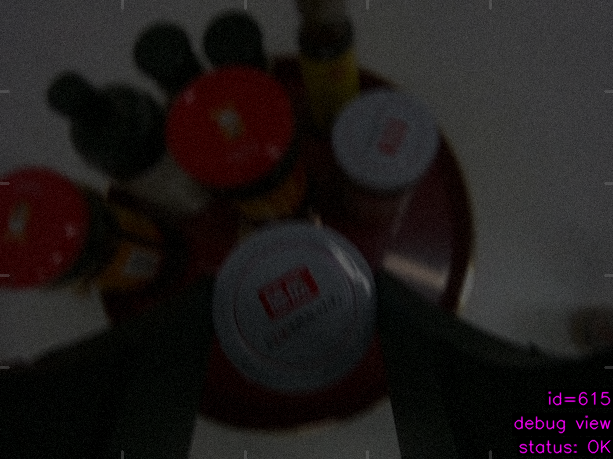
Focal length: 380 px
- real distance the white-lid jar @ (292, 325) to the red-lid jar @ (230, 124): 10.9 centimetres
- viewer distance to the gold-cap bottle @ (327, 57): 22.8 centimetres
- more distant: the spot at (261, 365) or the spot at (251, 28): The spot at (251, 28)
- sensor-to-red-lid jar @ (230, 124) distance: 19.0 centimetres
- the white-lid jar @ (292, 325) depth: 13.4 centimetres
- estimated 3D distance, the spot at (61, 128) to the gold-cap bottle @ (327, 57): 29.3 centimetres
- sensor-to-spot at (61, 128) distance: 36.9 centimetres
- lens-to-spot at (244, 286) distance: 13.8 centimetres
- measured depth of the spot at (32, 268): 18.7 centimetres
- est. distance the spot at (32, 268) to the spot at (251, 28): 18.6 centimetres
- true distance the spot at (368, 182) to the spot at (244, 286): 11.1 centimetres
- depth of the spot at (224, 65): 23.7 centimetres
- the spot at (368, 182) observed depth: 21.9 centimetres
